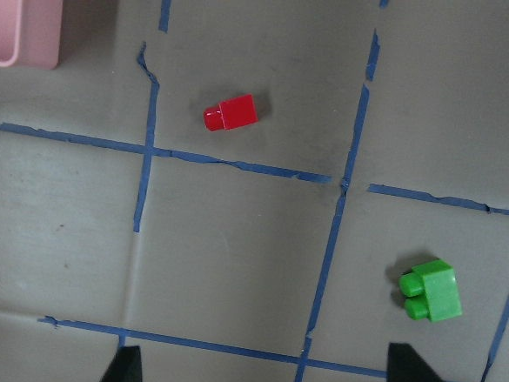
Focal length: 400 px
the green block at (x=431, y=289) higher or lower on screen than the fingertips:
Higher
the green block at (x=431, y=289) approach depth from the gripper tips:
12.1 in
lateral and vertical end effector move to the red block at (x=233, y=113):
0.5 in left, 5.1 in up
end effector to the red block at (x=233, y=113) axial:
11.5 in
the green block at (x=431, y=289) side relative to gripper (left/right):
Right
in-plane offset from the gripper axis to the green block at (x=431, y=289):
8.6 in right, 2.8 in down
